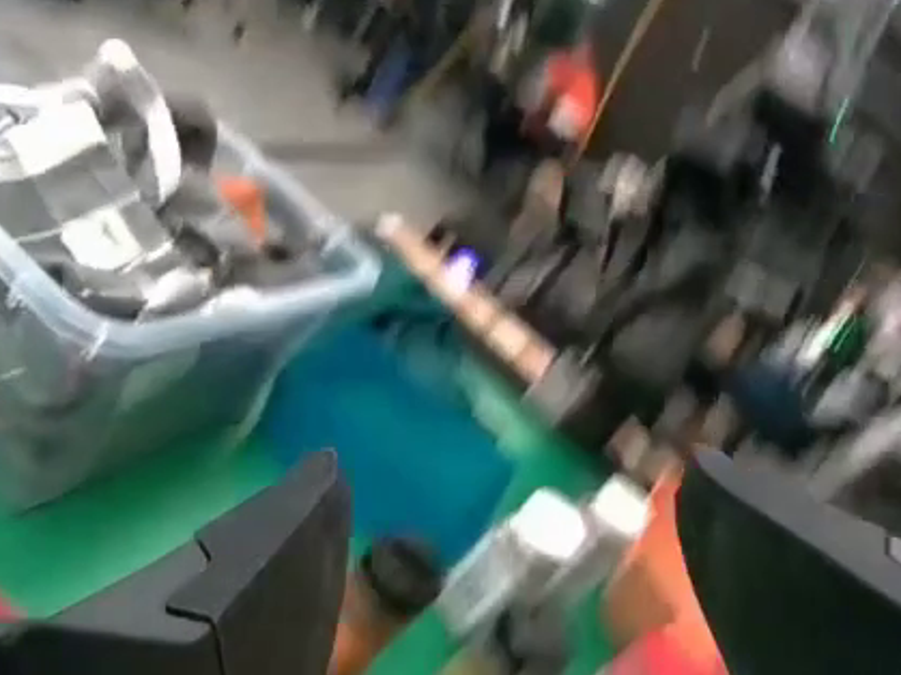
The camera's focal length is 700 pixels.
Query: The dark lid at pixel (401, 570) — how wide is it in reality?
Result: 3.5 cm
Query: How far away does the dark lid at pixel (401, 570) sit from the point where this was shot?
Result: 35.2 cm
